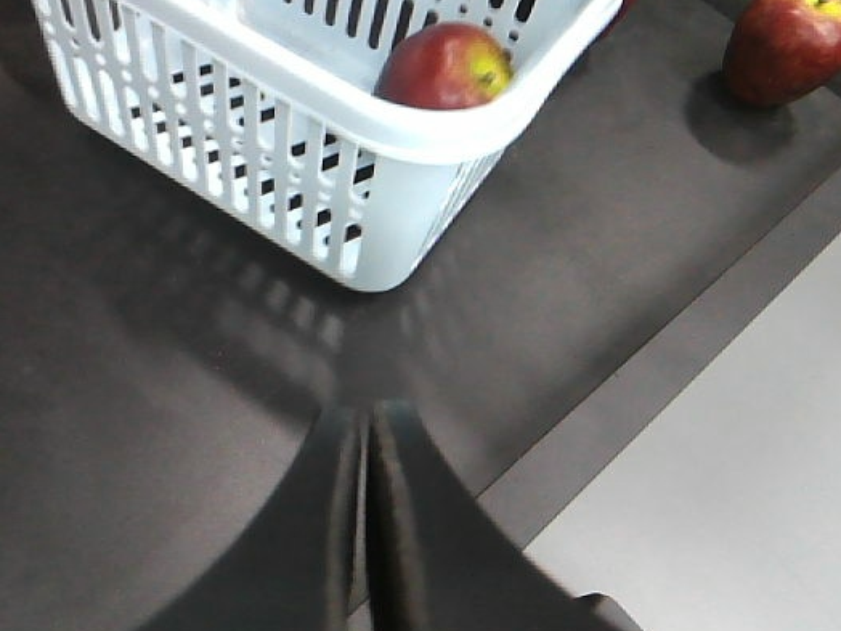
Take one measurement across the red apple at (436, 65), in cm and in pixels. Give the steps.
True size ≈ 6.6 cm
Endpoints: (385, 65), (509, 65)
Size in the image = 509 - 385 = 124 px
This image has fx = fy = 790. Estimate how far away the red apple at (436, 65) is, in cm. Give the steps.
Depth = focal length · true size / size in the image = 790 · 6.6 / 124 = 42.0 cm
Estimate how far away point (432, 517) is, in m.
0.083
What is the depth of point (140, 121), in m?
0.412
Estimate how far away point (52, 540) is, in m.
0.324
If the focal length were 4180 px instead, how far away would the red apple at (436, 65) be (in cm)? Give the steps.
Depth = focal length · true size / size in the image = 4180 · 6.6 / 124 = 222.5 cm
